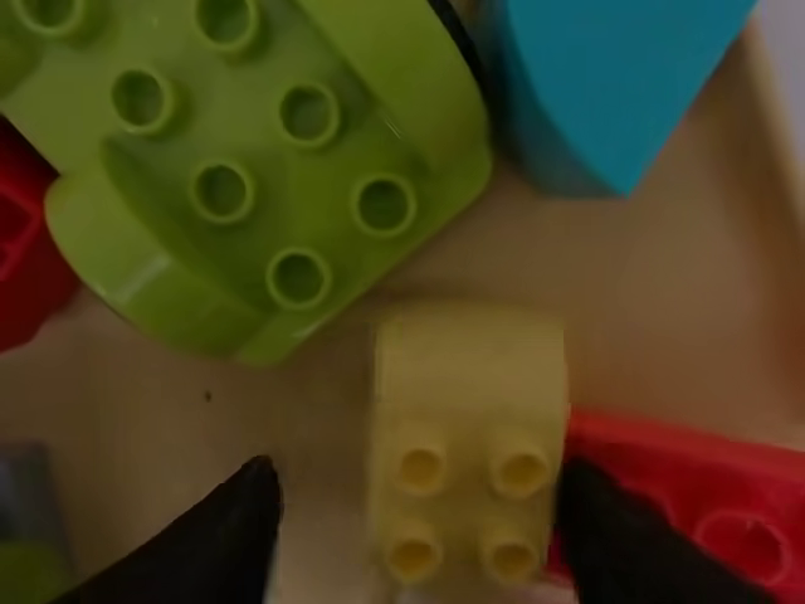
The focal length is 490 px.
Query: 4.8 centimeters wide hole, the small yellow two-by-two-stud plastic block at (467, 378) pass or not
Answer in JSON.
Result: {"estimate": true}
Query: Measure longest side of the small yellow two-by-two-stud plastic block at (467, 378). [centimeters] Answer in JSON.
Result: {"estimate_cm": 5.0}
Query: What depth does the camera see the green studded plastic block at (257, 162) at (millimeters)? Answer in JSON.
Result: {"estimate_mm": 71}
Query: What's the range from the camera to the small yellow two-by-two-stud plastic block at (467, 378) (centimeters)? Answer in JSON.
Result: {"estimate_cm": 7.9}
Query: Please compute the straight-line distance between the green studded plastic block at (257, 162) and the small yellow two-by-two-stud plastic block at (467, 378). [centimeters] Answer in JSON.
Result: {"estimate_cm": 4.6}
